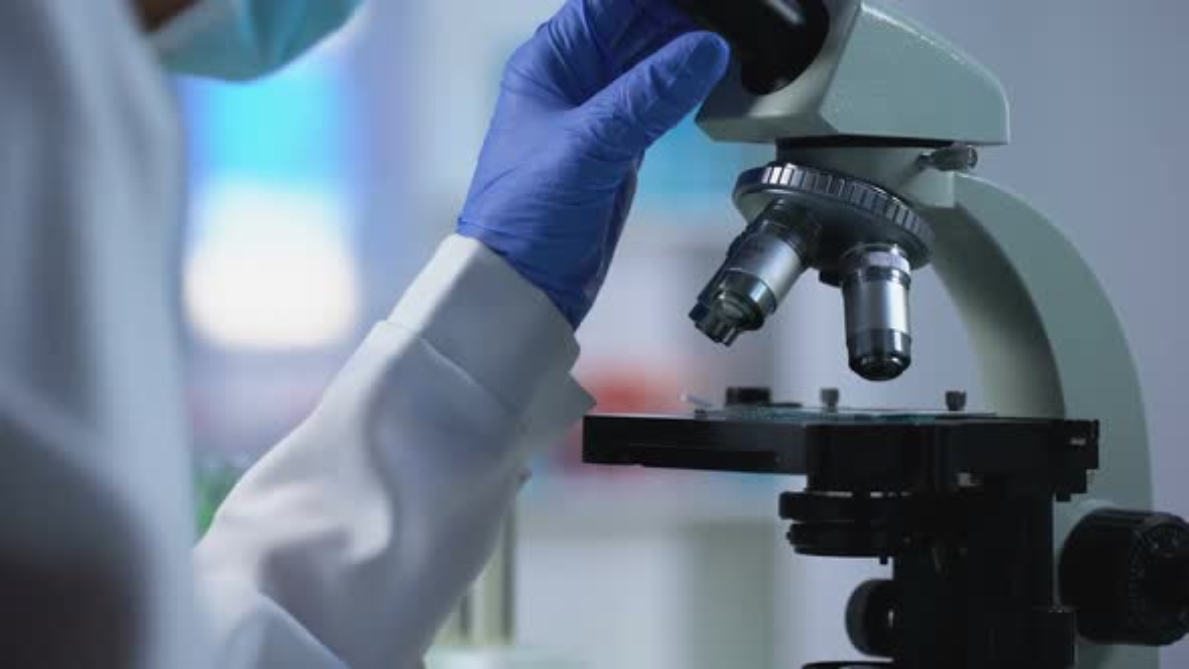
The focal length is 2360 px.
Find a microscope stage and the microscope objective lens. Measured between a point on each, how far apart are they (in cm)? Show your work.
Microscope stage: at (853, 446), depth ≈ 61.3 cm
Microscope objective lens: at (877, 311), depth ≈ 63.0 cm
Offset across the image ≈ 3.6 cm
Depth offset = 63.0 - 61.3 = 1.7 cm
Straight-line distance = √(offset across the image² + depth offset²) = √(3.6² + 1.7²) = 4.0 cm
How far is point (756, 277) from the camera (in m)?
0.630
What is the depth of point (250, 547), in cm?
63.8
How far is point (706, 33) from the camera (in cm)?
64.6
